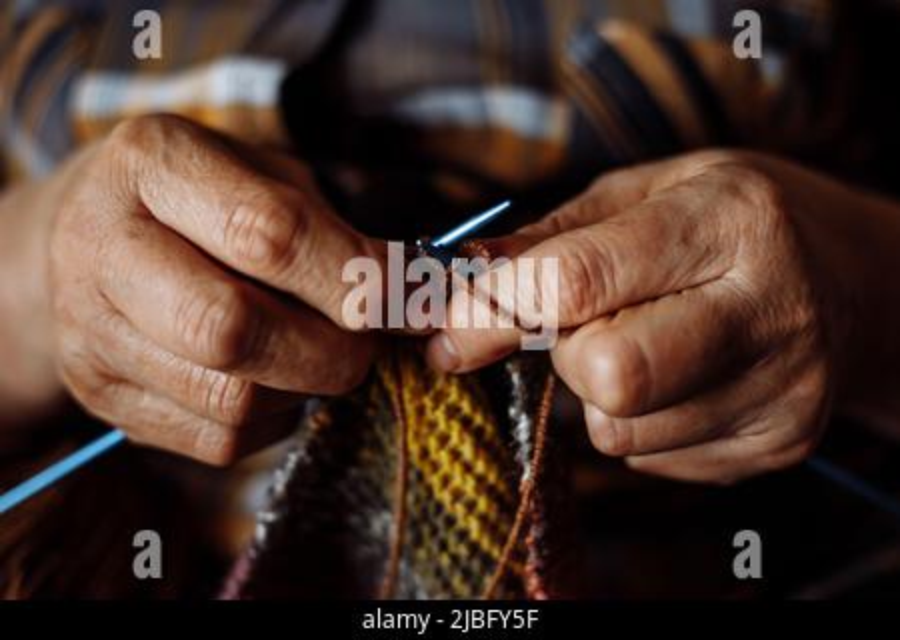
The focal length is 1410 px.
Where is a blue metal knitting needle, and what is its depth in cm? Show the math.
Location: (471, 225)
Edges: (433, 245), (511, 201)
Span in the image = √((511 - 433)² + (245 - 201)²) = 90 px
True span ≈ 2.7 cm
Depth = focal length × true span / span in the image = 1410 × 2.7 / 90 = 42.3 cm
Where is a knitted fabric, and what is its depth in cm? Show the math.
Location: (413, 491)
Edges: (225, 591), (545, 427)
Span in the image = √((545 - 225)² + (591 - 427)²) = 360 px
True span ≈ 12.2 cm
Depth = focal length × true span / span in the image = 1410 × 12.2 / 360 = 47.8 cm
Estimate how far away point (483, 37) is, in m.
0.586
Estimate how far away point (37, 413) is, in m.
0.576
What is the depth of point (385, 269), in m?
0.426
